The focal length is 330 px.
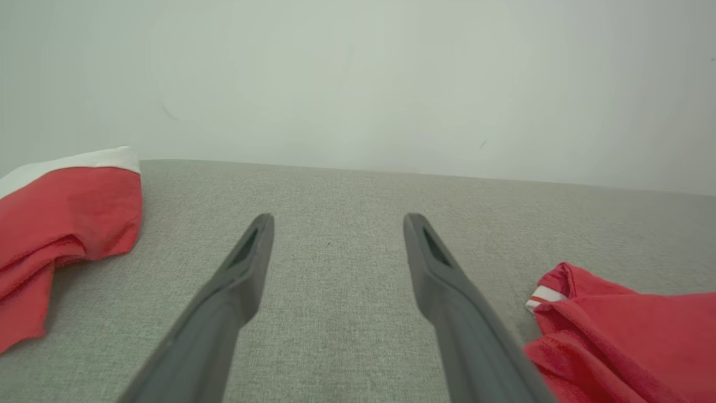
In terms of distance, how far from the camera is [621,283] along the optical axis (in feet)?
0.924

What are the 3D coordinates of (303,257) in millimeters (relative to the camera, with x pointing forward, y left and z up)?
(263, 45, -45)

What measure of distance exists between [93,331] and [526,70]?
0.645 meters

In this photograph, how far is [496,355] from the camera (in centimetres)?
6.4

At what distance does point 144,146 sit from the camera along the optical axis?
21.98 inches

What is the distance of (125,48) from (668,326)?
70.9 centimetres

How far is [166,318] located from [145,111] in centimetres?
47.0

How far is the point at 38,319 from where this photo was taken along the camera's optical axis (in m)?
0.177

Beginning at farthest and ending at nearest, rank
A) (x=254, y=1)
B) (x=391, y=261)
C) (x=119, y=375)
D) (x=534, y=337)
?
(x=254, y=1), (x=391, y=261), (x=534, y=337), (x=119, y=375)

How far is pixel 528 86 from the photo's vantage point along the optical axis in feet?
1.848

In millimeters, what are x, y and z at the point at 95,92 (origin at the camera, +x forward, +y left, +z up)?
(508, 447, 186)

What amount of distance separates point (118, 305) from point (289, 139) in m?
0.411

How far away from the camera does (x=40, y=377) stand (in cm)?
16.4

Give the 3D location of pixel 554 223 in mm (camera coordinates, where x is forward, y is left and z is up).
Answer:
(357, -205, -23)

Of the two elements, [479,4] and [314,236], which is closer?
[314,236]

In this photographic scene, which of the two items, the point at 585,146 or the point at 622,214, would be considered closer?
the point at 622,214

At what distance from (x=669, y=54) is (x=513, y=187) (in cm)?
41.4

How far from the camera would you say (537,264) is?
28.9 centimetres

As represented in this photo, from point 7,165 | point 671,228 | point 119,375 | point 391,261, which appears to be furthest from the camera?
point 7,165

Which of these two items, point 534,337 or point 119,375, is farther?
point 534,337

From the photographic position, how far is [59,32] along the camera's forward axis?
46.1 cm

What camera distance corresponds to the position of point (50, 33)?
0.460 meters

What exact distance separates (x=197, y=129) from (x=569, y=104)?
652mm
